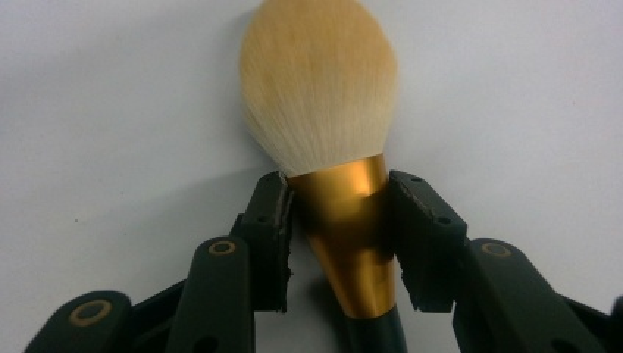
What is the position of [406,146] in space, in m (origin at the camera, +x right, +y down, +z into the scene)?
(0.034, -0.011, 0.116)

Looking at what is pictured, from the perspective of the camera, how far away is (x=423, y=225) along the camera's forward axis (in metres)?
0.07

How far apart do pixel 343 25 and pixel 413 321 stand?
95 millimetres

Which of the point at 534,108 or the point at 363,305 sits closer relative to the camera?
the point at 363,305

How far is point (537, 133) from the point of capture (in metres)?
0.12

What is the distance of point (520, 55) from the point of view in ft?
0.38

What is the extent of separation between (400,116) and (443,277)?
0.06 metres

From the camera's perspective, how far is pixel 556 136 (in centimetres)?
11.8

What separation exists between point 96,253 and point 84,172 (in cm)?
2.9

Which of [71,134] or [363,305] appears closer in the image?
[363,305]

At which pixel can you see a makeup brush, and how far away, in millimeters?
[319, 96], 82 millimeters

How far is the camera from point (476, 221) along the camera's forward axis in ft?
0.39

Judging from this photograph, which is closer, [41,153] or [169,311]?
[169,311]

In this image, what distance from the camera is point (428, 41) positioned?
115 millimetres

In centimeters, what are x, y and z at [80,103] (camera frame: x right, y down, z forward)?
(-8.2, -2.6, 11.2)

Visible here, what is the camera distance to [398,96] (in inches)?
4.55

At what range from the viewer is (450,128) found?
0.12 meters

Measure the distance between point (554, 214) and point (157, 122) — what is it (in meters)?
0.15
